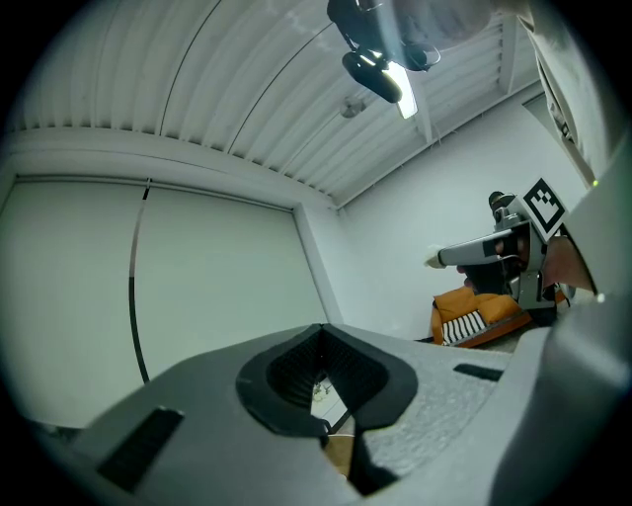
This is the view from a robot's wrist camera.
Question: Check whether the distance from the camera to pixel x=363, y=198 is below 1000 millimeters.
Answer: no

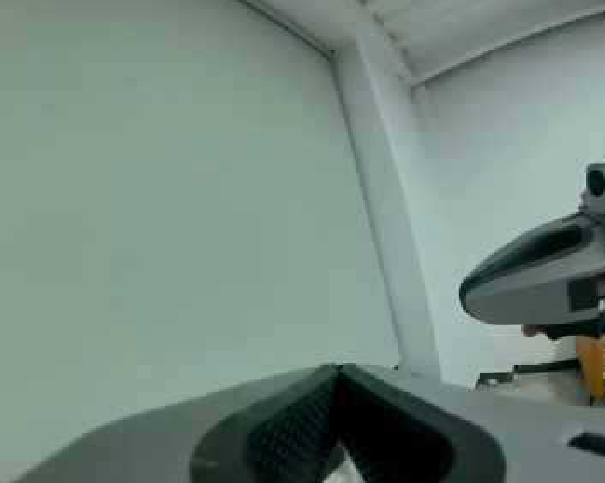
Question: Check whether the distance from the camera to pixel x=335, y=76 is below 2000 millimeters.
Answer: yes

